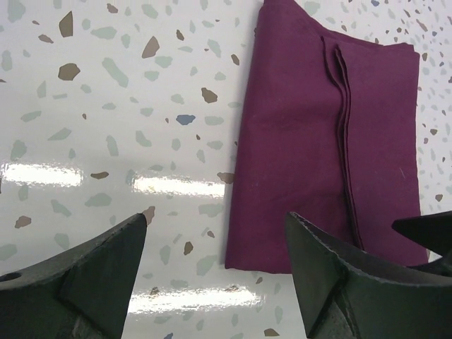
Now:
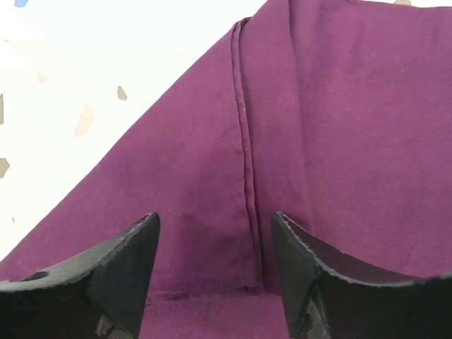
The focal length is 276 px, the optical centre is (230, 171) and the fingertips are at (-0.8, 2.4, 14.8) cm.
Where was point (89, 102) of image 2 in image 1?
[155, 34]
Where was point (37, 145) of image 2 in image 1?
[108, 58]
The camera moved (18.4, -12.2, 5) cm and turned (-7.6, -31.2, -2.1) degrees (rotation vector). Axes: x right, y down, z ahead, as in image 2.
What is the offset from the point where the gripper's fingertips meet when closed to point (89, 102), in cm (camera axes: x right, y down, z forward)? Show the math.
Same point in image 1: (155, 34)
Lens distortion: small
With the camera's turn undone = (155, 34) rotated by (7.6, 31.2, 2.1) degrees = (316, -17)
Shift in x = 316 − 89 = 227 px
Pixels from centre = 316 − 230 = 86 px
Depth = (focal length × move right − pixels from centre × move ahead) ÷ shift = (276 × 18.4 − 86 × 5) ÷ 227 = (5078.4 − 430) ÷ 227 = 4648.4 ÷ 227 = 20.5 cm
Right of the camera = (x − centre x) × depth ÷ focal length = (89 − 230) × 20.5 ÷ 276 = -10.5 cm
Down from the camera = (y − centre y) × depth ÷ focal length = (102 − 171) × 20.5 ÷ 276 = -5.1 cm
Offset = (right, down, depth) − fingertips = (-10.5, -5.1, 20.5) − (-0.8, 2.4, 14.8) = (-9.7, -7.5, 5.7) cm
Between the fingers? no
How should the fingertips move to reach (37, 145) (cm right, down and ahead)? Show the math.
Same point in image 1: (108, 58)
Lens distortion: small
With the camera's turn undone = (108, 58) rotated by (7.6, 31.2, 2.1) degrees = (268, 21)
Shift in x = 268 − 37 = 231 px
Pixels from centre = 268 − 230 = 38 px
Depth = (focal length × move right − pixels from centre × move ahead) ÷ shift = (276 × 18.4 − 38 × 5) ÷ 231 = (5078.4 − 190) ÷ 231 = 4888.4 ÷ 231 = 21.2 cm
Right of the camera ≈ -15.1 cm
Down from the camera ≈ -2.0 cm
Offset = (right, down, depth) − fingertips = (-15.1, -2.0, 21.2) − (-0.8, 2.4, 14.8) = (-14.3, -4.4, 6.4) cm
Between the fingers? no
